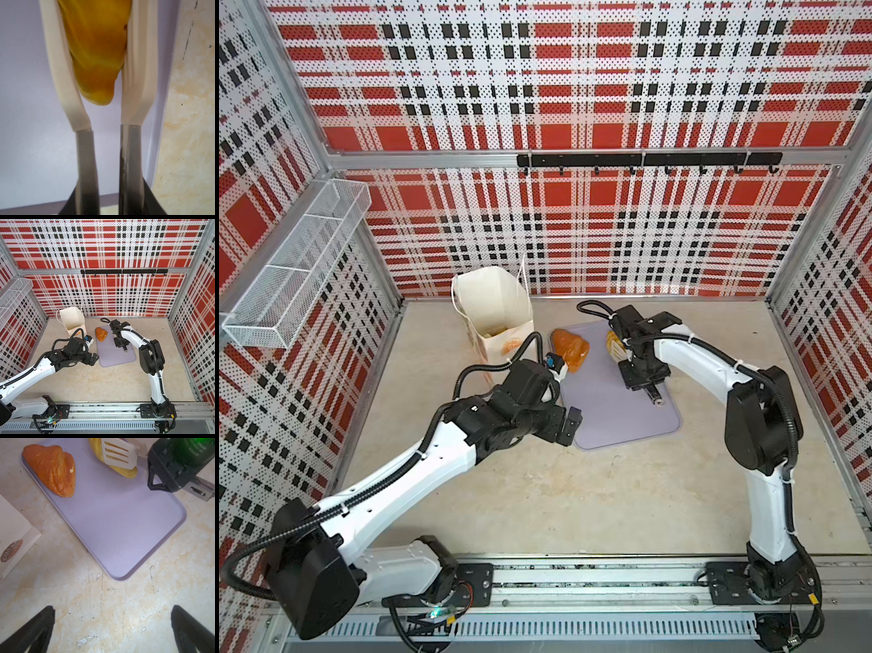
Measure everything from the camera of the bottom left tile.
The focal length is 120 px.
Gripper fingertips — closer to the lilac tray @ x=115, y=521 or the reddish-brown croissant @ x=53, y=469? the lilac tray
